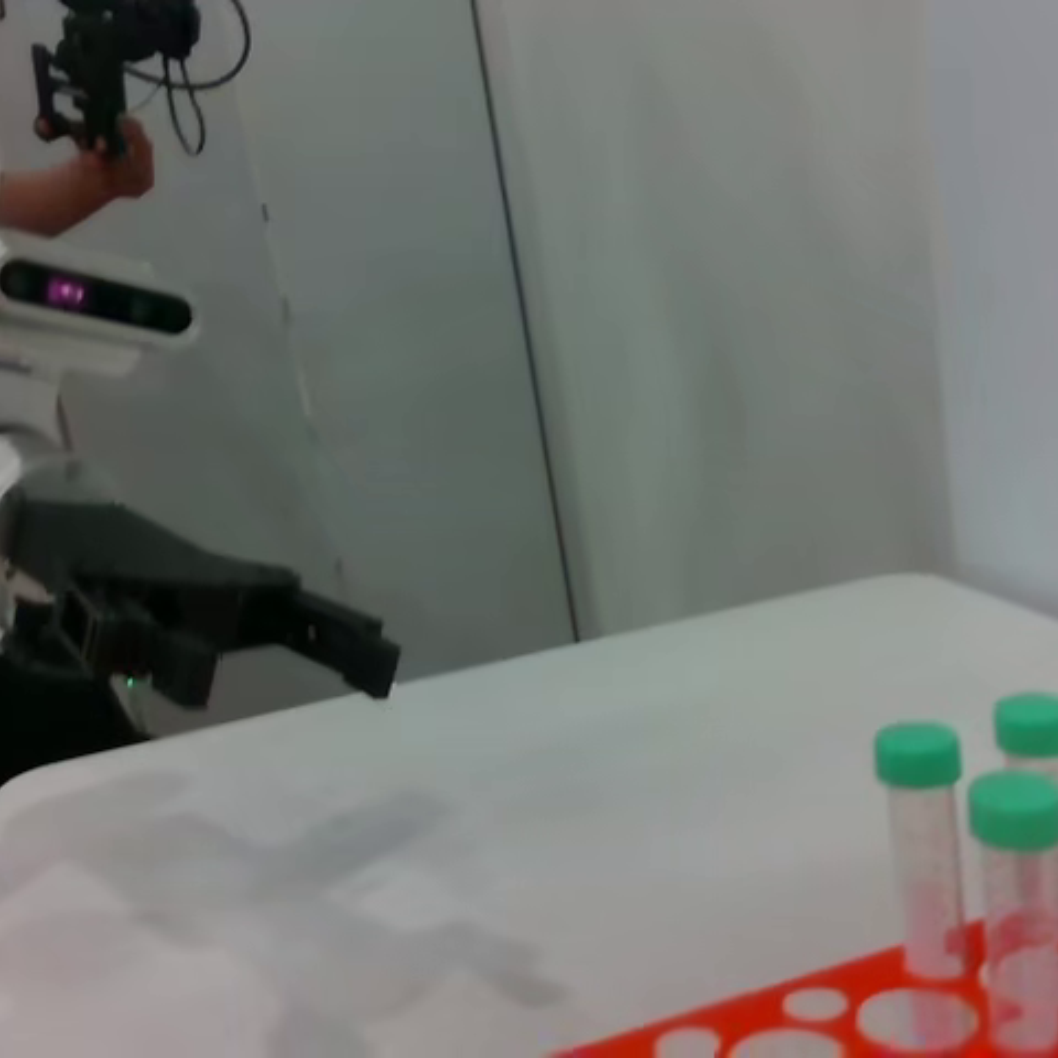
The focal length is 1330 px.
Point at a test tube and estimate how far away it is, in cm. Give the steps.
Location: (915, 754)
Endpoints: (916, 723), (925, 976)
Span in pixels = sqrt((925 - 916)**2 + (976 - 723)**2) = 253 px
Actual span ~ 6.8 cm
Distance from the camera = focal length * actual span / span in pixels = 1330 * 6.8 / 253 = 35.7 cm
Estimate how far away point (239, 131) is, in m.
1.96
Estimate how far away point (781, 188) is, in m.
1.18
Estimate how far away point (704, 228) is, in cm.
134.7
